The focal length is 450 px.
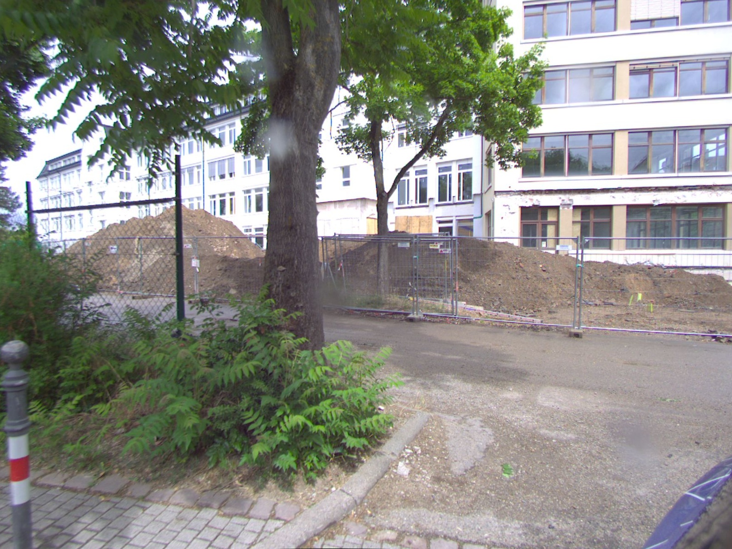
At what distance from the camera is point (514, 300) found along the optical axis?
14393mm

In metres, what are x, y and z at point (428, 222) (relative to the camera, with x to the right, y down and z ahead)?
(5.03, -4.07, 36.98)

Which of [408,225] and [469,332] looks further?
[408,225]

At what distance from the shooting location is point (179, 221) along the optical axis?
380 cm

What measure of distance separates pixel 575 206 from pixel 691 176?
615 centimetres

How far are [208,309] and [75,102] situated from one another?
1.78 m

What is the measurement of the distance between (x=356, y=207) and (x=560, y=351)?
2991 cm

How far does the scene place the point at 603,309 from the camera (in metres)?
13.8

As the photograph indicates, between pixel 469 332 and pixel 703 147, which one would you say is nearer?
pixel 469 332

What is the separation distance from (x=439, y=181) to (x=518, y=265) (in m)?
29.4

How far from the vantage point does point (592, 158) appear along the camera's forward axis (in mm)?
33100

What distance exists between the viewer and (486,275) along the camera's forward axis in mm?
15395

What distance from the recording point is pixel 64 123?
2.28 meters

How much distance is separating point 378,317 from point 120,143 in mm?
9107

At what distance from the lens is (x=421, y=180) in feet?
123

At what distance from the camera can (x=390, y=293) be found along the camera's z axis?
1314cm

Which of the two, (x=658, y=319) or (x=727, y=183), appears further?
(x=727, y=183)

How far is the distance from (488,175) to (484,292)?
2033cm

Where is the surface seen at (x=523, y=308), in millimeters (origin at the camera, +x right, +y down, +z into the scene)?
(4715, 984, 14034)

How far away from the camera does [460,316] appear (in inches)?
423

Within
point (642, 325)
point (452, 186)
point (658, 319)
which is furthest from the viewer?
point (452, 186)

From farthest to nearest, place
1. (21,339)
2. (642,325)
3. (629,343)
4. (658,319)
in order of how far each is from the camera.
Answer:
(658,319) > (642,325) > (629,343) > (21,339)

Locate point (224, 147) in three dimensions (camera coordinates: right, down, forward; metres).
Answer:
(-0.83, -0.72, 2.62)
